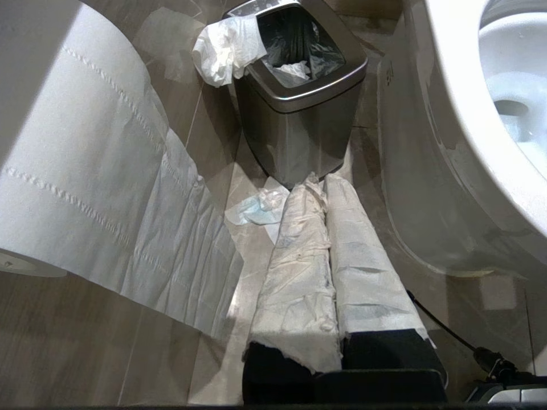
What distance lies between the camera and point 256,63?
567 millimetres

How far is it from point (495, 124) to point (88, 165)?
0.38 meters

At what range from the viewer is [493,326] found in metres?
0.67

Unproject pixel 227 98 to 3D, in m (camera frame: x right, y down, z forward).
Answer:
(-0.090, -0.207, 0.720)

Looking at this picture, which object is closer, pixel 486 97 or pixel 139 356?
pixel 486 97

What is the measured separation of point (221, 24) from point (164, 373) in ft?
1.76

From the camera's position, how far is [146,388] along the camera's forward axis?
19.18 inches

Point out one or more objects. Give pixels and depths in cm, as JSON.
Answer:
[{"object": "toilet paper roll", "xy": [34, 142], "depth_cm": 13.4}]

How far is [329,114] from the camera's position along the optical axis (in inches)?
23.64

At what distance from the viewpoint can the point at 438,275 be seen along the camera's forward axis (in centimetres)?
72.4

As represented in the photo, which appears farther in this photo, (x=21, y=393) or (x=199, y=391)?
(x=199, y=391)

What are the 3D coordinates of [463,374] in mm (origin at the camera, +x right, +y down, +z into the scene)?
(343, 307, 648)

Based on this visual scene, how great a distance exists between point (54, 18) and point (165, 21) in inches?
12.74

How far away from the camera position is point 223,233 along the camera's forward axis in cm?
36.5

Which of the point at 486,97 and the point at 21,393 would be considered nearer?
the point at 21,393

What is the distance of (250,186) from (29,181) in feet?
2.29

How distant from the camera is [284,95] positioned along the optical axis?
0.54m

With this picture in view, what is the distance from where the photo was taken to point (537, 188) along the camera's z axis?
1.100 feet
